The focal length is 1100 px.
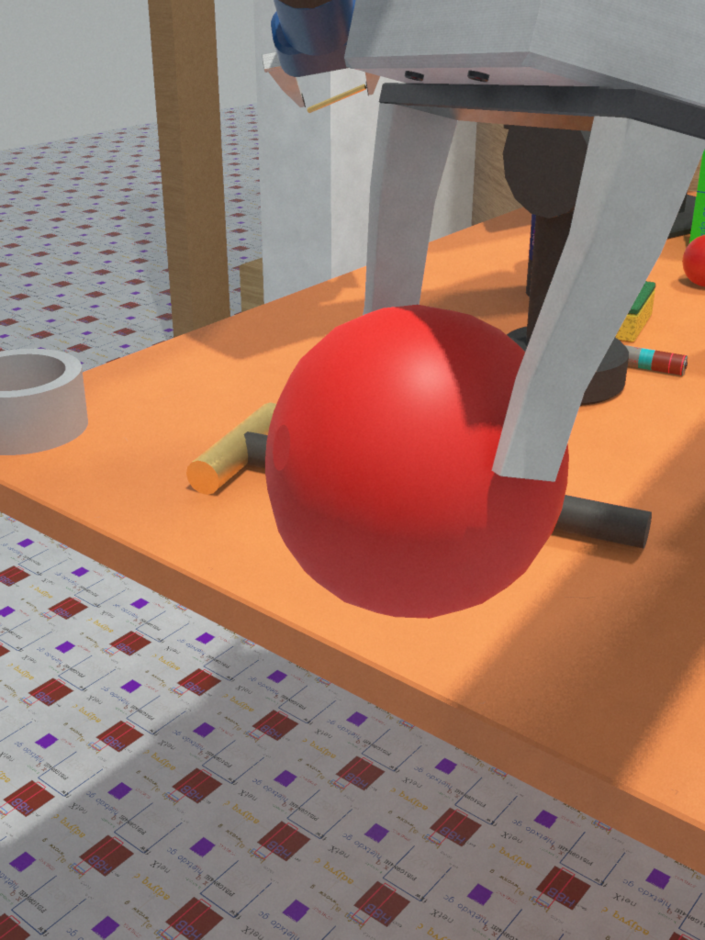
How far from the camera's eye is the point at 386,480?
25.4cm

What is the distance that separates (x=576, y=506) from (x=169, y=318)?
9.207 feet

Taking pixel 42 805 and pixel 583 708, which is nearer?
pixel 583 708

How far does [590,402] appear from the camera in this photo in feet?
3.038

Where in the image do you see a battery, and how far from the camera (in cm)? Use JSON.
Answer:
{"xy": [657, 360], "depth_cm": 98.5}

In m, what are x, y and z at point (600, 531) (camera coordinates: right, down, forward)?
(0.162, 0.040, 0.721)

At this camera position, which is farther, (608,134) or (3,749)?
(3,749)

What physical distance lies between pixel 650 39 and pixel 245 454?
1.989 feet

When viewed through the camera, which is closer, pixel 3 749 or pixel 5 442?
pixel 5 442

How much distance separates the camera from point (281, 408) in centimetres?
28.4

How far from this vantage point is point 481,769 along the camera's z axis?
1.646 meters

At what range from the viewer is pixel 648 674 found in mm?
609

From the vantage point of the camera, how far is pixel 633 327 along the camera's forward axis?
3.448 ft

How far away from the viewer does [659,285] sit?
3.995 feet

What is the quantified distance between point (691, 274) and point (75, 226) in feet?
11.602

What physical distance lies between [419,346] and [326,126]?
6.195ft

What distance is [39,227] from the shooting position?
14.170 ft

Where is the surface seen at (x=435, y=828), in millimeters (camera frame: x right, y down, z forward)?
(116, 501, 1542)
